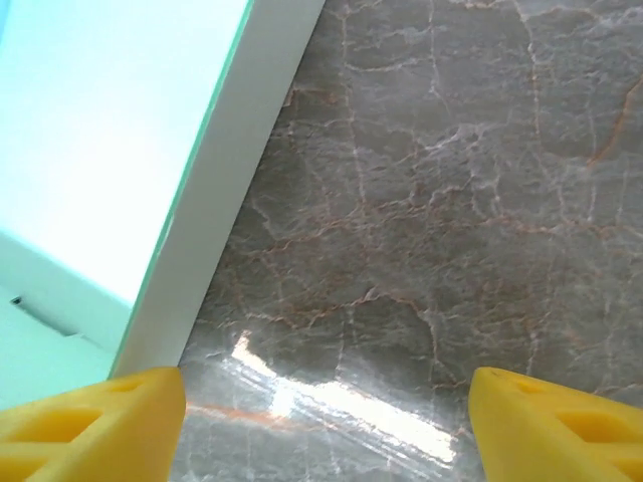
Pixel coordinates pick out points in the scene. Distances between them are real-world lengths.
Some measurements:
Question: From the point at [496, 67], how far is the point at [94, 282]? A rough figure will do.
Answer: 135 mm

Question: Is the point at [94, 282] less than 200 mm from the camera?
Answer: yes

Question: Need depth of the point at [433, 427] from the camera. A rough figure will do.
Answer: 107 mm

